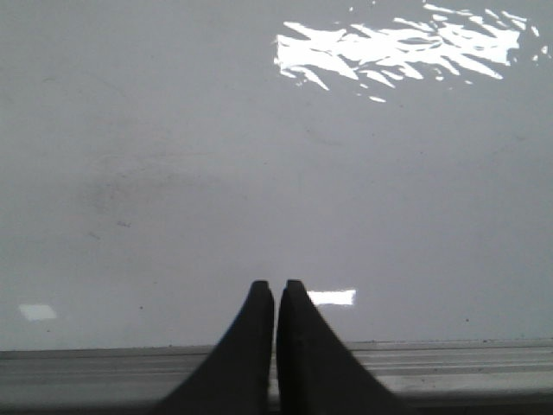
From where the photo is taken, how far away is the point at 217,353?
0.078 m

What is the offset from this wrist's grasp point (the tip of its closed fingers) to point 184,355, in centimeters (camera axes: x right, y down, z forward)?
(-3.4, 2.9, 4.4)

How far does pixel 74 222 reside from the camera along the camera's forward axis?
177mm

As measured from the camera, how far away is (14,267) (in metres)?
0.175

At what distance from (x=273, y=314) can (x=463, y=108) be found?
0.132 m

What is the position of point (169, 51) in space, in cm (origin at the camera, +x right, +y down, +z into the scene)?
(-4.6, -6.0, 18.5)

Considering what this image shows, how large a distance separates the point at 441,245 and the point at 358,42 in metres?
0.093

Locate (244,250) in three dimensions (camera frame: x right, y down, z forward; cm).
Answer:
(-1.4, 2.5, 17.6)

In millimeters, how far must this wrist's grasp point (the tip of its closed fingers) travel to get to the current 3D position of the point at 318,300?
61

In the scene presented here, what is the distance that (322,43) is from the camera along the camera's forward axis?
0.186 m

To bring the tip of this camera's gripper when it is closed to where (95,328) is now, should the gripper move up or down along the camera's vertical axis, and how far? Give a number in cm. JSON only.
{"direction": "down", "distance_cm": 2.1}

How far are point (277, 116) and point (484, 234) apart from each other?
98mm

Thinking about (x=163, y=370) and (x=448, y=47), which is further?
(x=448, y=47)

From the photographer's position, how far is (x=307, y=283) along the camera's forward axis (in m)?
0.175

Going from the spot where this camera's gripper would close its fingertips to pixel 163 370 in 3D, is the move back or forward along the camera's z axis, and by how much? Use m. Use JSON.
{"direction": "forward", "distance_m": 0.040}

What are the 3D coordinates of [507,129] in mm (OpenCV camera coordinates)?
(97, -26, 180)

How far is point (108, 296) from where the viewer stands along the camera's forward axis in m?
0.173

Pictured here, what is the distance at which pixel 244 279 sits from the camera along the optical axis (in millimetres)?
175

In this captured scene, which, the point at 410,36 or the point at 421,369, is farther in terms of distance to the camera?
the point at 410,36

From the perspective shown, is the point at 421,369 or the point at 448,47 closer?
the point at 421,369

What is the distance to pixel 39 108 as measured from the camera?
0.600 feet

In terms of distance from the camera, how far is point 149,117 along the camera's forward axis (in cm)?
18.3

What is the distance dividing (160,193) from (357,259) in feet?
0.283

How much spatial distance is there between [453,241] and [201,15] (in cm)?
14.3
